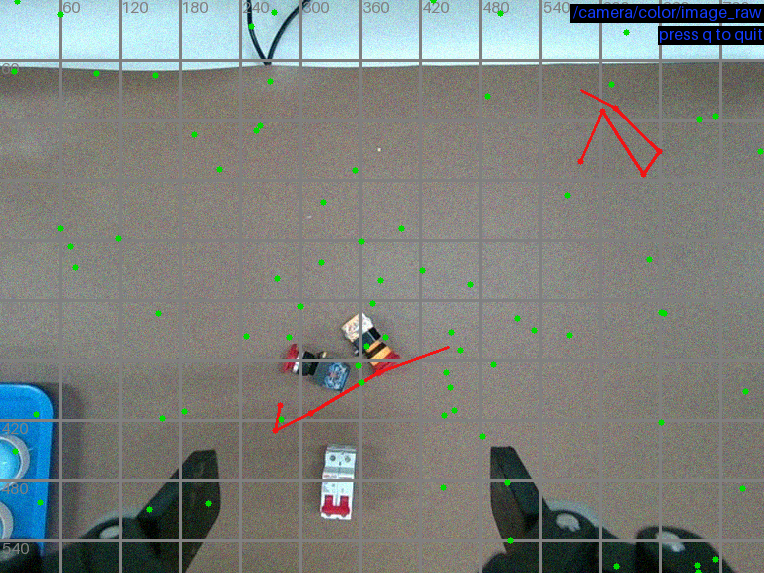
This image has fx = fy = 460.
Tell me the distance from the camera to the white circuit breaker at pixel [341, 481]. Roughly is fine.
52 centimetres
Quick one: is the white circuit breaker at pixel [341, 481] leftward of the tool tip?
yep
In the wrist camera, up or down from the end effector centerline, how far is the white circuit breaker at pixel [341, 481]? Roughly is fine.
down 20 centimetres
